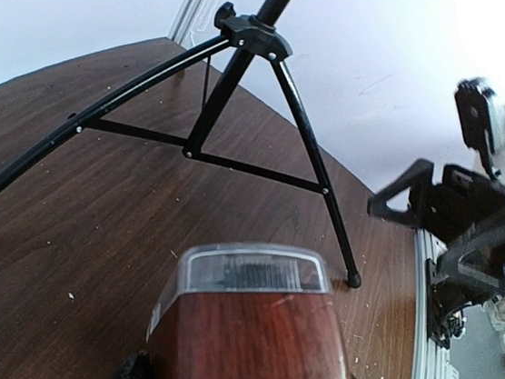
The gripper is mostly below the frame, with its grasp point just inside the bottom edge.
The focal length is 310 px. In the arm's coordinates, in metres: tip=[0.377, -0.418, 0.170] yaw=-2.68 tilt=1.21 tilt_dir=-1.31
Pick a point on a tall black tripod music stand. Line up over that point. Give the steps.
Tall black tripod music stand: at (252, 34)
Spot straight below the gripper: (233, 370)
Error right in the image ≈ -0.001 m
Error up in the image ≈ 0.238 m
Image right, in the arm's axes = (cos(yaw), sin(yaw)) = (cos(-2.68), sin(-2.68)) = (-0.895, -0.445)
Image up, in the arm's axes = (-sin(yaw), cos(yaw)) = (0.445, -0.895)
Move = error right · image right + error up · image up = -0.001 · (-0.895, -0.445) + 0.238 · (0.445, -0.895) = (0.107, -0.213) m
Goal = tip + move = (0.377, -0.418) + (0.107, -0.213) = (0.484, -0.631) m
Distance to move = √(0.107² + (-0.213)²) = 0.238 m
Lined up before the move (within 0.02 m)? 0.238 ≥ 0.02, so no
